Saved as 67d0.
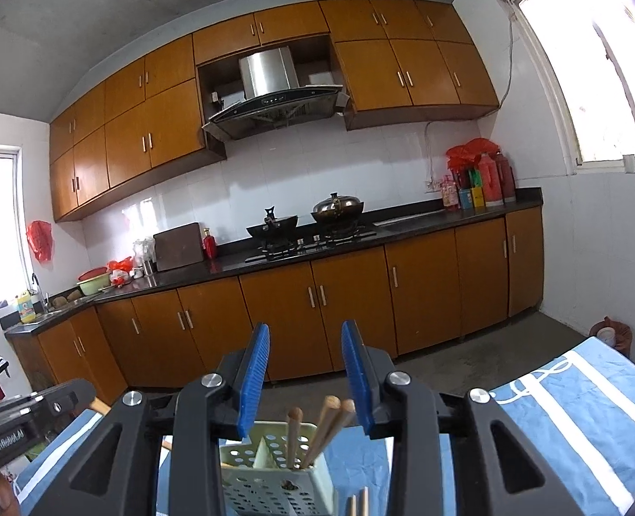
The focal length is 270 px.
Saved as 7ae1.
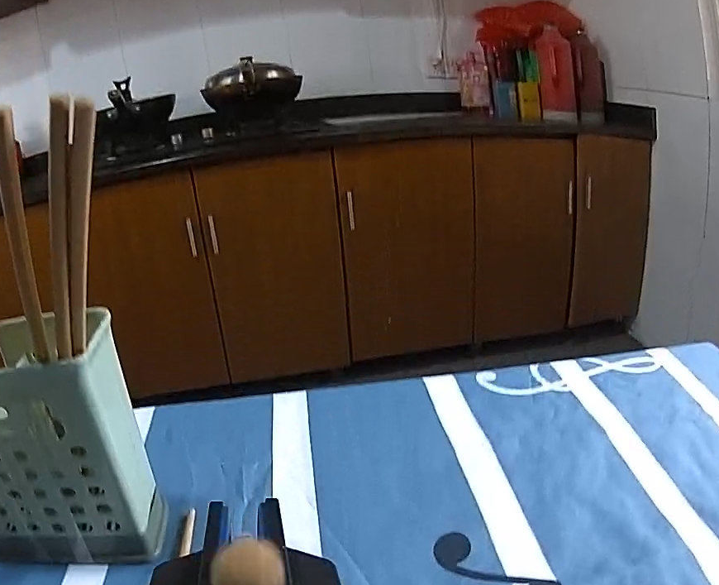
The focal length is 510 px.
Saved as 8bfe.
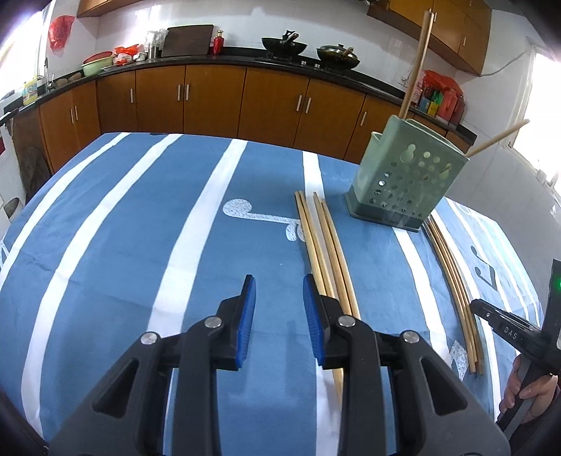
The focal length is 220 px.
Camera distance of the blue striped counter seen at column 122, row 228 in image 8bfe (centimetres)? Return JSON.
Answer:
{"result_cm": 19}
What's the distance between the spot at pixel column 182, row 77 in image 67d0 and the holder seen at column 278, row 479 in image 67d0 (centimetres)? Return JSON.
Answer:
{"result_cm": 200}
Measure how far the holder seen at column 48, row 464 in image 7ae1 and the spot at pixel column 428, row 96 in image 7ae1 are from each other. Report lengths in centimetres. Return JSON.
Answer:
{"result_cm": 195}
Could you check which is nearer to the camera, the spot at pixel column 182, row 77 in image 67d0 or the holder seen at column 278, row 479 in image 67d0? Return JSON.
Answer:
{"result": "holder seen at column 278, row 479 in image 67d0"}
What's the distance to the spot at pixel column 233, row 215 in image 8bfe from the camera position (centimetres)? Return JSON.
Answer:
{"result_cm": 23}
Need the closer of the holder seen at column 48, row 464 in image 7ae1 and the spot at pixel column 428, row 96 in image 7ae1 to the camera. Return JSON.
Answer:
{"result": "holder seen at column 48, row 464 in image 7ae1"}
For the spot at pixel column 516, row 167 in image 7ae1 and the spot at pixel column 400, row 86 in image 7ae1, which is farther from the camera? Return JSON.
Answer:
{"result": "spot at pixel column 400, row 86 in image 7ae1"}
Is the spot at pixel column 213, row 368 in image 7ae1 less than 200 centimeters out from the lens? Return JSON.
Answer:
{"result": true}
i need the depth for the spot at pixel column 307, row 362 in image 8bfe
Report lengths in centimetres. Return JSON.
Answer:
{"result_cm": 14}
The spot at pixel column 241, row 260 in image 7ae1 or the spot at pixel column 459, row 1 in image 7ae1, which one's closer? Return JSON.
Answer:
{"result": "spot at pixel column 241, row 260 in image 7ae1"}
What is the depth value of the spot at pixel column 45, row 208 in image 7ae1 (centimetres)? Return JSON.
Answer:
{"result_cm": 120}
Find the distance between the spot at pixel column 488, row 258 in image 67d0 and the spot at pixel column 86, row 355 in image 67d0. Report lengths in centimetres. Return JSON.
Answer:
{"result_cm": 256}
